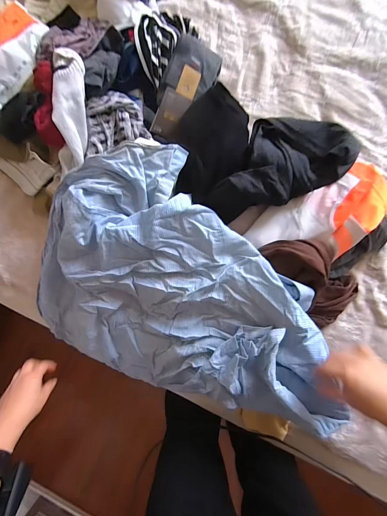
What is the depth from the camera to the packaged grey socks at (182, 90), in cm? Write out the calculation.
Opposite edges: (204, 42), (161, 140)
Physical size parallel to the image plane ≈ 20.1 cm
Size in pixels = √((204 − 161)² + (140 − 42)²) = 107 px
Focal length ≈ 280 px
Distance = focal length × physical size ÷ size in pixels = 280 × 20.1 ÷ 107 = 52.6 cm
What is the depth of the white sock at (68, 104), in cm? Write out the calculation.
Opposite edges: (63, 47), (69, 171)
Physical size parallel to the image plane ≈ 21.2 cm
Size in pixels = √((69 − 63)² + (171 − 47)²) = 124 px
Distance = focal length × physical size ÷ size in pixels = 280 × 21.2 ÷ 124 = 47.9 cm
